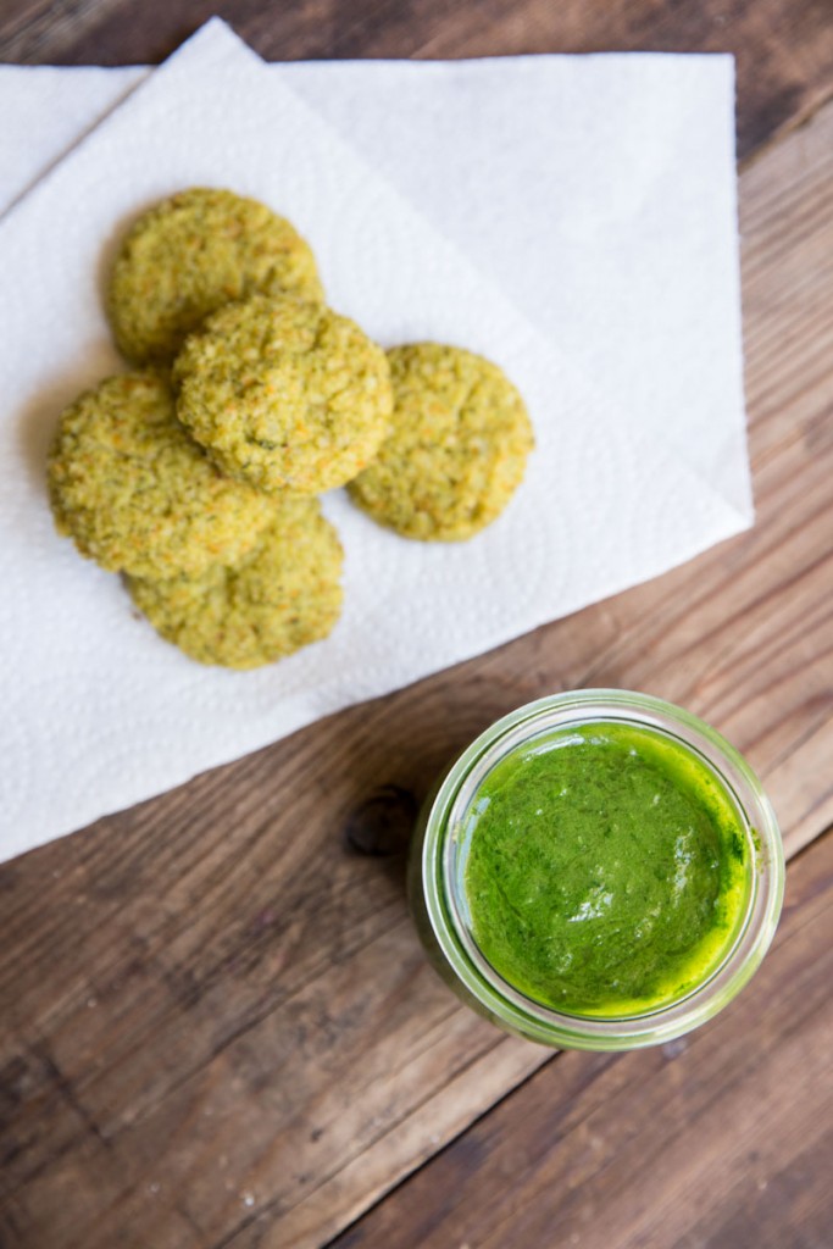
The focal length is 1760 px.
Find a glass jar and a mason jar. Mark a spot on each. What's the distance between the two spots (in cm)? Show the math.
Glass jar: pixel (454, 850), depth ≈ 38.8 cm
Mason jar: pixel (555, 821), depth ≈ 38.7 cm
Difference in the image plane ≈ 2.3 cm
Depth difference = 38.8 - 38.7 = 0.1 cm
Total distance = √(difference in the image plane² + depth difference²) = √(2.3² + 0.1²) = 2.3 cm
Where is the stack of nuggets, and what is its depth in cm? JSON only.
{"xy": [262, 434], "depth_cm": 38.4}
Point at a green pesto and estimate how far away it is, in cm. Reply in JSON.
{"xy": [604, 870], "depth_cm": 38.5}
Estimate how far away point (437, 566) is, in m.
0.427
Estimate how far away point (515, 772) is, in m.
0.393
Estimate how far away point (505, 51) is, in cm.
44.0
